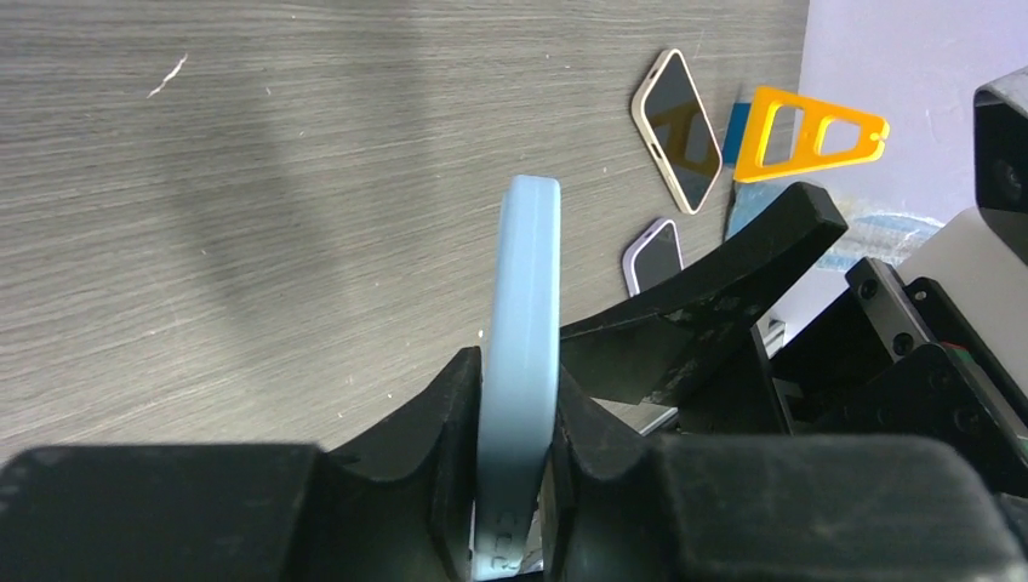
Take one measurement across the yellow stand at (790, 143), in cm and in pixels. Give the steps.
Real size ≈ 11.5 cm
Edges: (744, 131), (863, 162)
Size in the image = √((863 − 744)² + (162 − 131)²) = 123 px
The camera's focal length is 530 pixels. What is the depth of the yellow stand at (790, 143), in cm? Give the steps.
Distance = focal length × real size ÷ size in the image = 530 × 11.5 ÷ 123 = 49.6 cm
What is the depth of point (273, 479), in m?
0.033
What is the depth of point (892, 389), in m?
0.126
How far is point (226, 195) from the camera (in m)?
0.257
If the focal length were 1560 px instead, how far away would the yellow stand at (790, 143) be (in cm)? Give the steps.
Distance = focal length × real size ÷ size in the image = 1560 × 11.5 ÷ 123 = 145.9 cm
